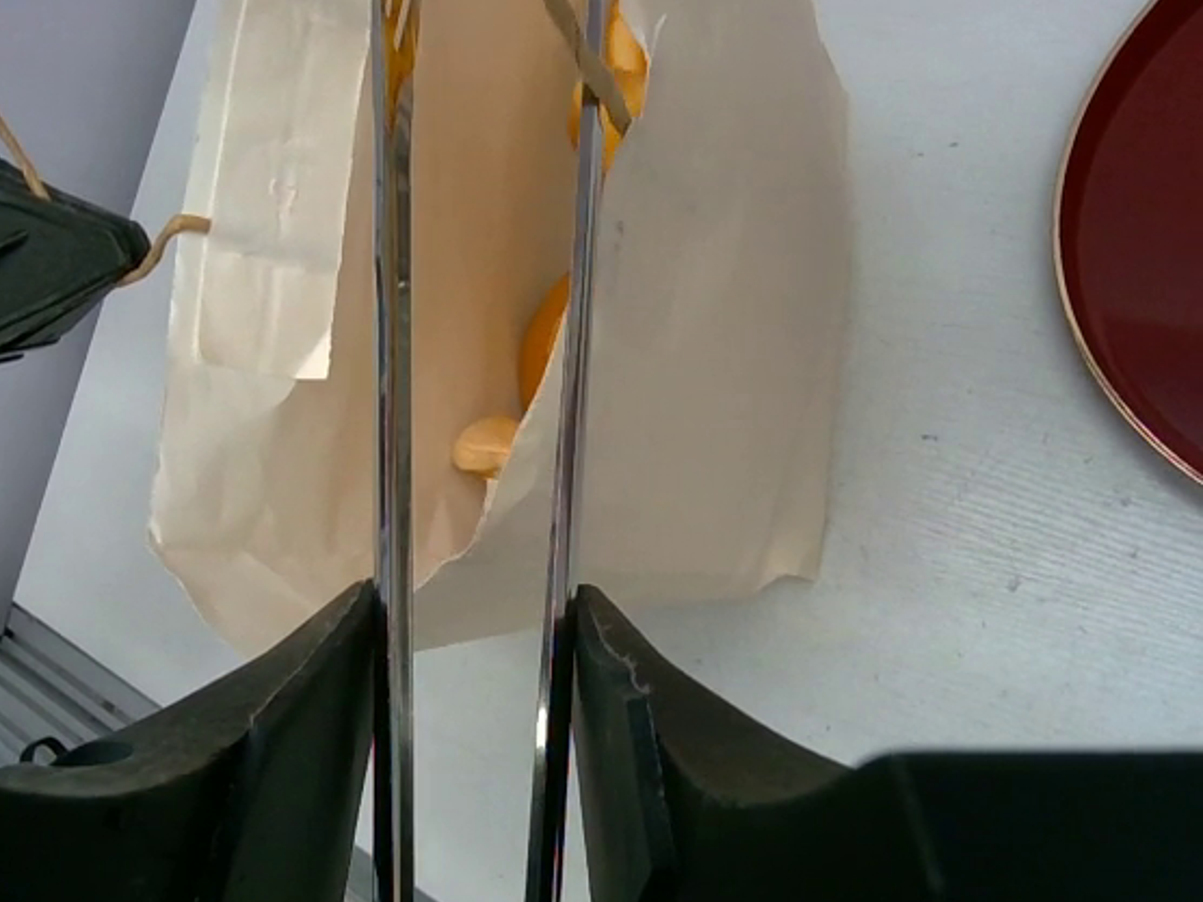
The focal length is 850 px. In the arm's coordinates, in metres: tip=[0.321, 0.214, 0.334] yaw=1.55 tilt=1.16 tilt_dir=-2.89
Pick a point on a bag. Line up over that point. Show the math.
Bag: at (730, 531)
Going straight down, the gripper lands at: (826, 654)
Gap right in the picture ≈ -0.016 m
Gap up in the picture ≈ 0.047 m
Picture right, in the arm's axes = (cos(yaw), sin(yaw)) = (cos(1.55), sin(1.55)) = (0.021, 1.000)
Picture up, in the arm's axes = (-sin(yaw), cos(yaw)) = (-1.000, 0.021)
Move = gap right × picture right + gap up × picture up = -0.016 × (0.021, 1.000) + 0.047 × (-1.000, 0.021) = (-0.047, -0.015) m
Target = tip + move = (0.321, 0.214) + (-0.047, -0.015) = (0.274, 0.199) m
Distance to move = √((-0.047)² + (-0.015)²) = 0.049 m
Lined up before the move (within 0.02 m)? 0.049 ≥ 0.02, so no
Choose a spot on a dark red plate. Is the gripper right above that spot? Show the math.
Dark red plate: at (1128, 206)
Going straight down, the gripper lands at: (826, 654)
Gap right in the picture ≈ 0.143 m
Gap up in the picture ≈ 0.193 m
Picture right, in the arm's axes = (cos(yaw), sin(yaw)) = (cos(1.55), sin(1.55)) = (0.021, 1.000)
Picture up, in the arm's axes = (-sin(yaw), cos(yaw)) = (-1.000, 0.021)
Move = gap right × picture right + gap up × picture up = 0.143 × (0.021, 1.000) + 0.193 × (-1.000, 0.021) = (-0.190, 0.147) m
Target = tip + move = (0.321, 0.214) + (-0.190, 0.147) = (0.131, 0.361) m
Distance to move = √((-0.190)² + 0.147²) = 0.240 m
Lined up (within 0.02 m)? 0.240 ≥ 0.02, so no
